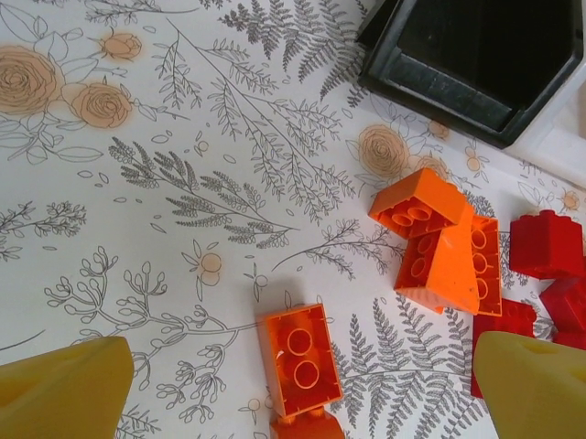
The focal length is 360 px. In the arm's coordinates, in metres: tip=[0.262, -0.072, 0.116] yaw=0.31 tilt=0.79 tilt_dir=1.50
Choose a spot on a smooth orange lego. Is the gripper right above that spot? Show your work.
Smooth orange lego: pixel (296, 347)
Spot straight below the gripper: (232, 334)
Gap right in the picture ≈ 0.029 m
Gap up in the picture ≈ -0.006 m
Picture right, in the arm's axes = (cos(yaw), sin(yaw)) = (cos(0.31), sin(0.31)) = (0.952, 0.305)
Picture up, in the arm's axes = (-sin(yaw), cos(yaw)) = (-0.305, 0.952)
Move = gap right * picture right + gap up * picture up = 0.029 * (0.952, 0.305) + (-0.006) * (-0.305, 0.952) = (0.029, 0.003) m
New position = tip + move = (0.262, -0.072) + (0.029, 0.003) = (0.291, -0.069) m
Length of the move = sqrt(0.029^2 + 0.003^2) = 0.029 m
Lined up (within 0.02 m)? 0.029 >= 0.02, so no
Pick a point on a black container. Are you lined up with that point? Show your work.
Black container: pixel (477, 66)
Spot straight below the gripper: (232, 334)
Gap right in the picture ≈ 0.192 m
Gap up in the picture ≈ 0.207 m
Picture right, in the arm's axes = (cos(yaw), sin(yaw)) = (cos(0.31), sin(0.31)) = (0.952, 0.305)
Picture up, in the arm's axes = (-sin(yaw), cos(yaw)) = (-0.305, 0.952)
Move = gap right * picture right + gap up * picture up = 0.192 * (0.952, 0.305) + 0.207 * (-0.305, 0.952) = (0.120, 0.256) m
New position = tip + move = (0.262, -0.072) + (0.120, 0.256) = (0.382, 0.184) m
Length of the move = sqrt(0.120^2 + 0.256^2) = 0.283 m
Lined up (within 0.02 m)? 0.283 >= 0.02, so no
